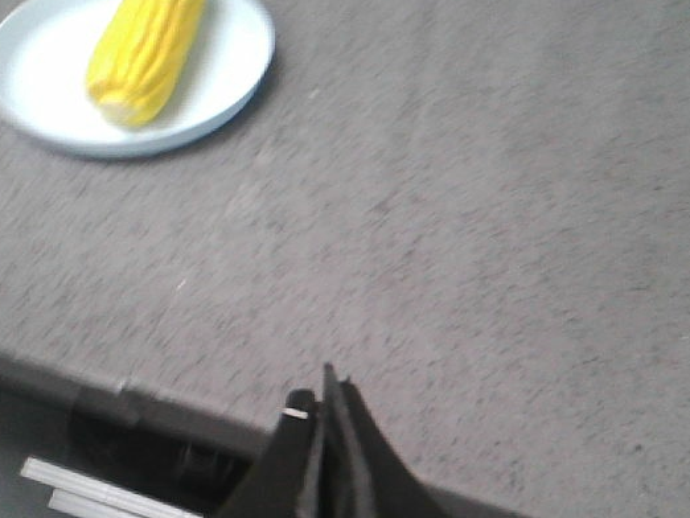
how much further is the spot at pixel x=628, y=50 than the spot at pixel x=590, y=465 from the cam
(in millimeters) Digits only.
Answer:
198
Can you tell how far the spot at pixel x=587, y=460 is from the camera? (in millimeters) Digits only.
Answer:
294
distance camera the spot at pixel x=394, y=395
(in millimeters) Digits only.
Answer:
306
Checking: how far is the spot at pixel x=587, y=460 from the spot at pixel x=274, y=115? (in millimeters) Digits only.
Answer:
271
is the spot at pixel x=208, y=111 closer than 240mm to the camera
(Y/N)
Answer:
N.
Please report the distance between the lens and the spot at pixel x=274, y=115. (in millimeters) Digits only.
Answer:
424
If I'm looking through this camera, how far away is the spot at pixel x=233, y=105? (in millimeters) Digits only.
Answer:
397
